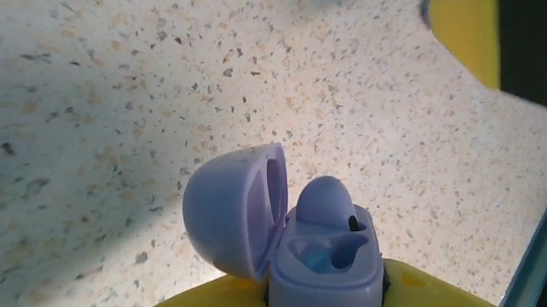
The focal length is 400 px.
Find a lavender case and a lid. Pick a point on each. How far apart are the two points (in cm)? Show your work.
Lavender case: at (325, 302), depth ≈ 6.1 cm
Lid: at (234, 212), depth ≈ 6.3 cm
Difference in the image plane ≈ 2.0 cm
Depth difference = 6.3 - 6.1 = 0.2 cm
Distance = √(difference in the image plane² + depth difference²) = √(2.0² + 0.2²) = 2.0 cm
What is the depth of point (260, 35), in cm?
15.9
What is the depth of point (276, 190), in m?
0.09
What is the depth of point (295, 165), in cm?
16.7
